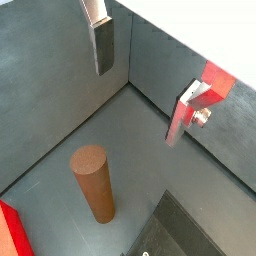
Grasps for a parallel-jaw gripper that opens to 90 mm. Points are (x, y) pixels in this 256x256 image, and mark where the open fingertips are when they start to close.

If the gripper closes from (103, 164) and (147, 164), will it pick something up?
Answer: No

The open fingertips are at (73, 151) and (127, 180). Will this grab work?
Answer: Yes

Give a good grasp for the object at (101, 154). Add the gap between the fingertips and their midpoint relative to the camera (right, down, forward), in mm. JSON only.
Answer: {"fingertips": [[91, 217], [98, 144]], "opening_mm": 64, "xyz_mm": [-32, 39, 171]}

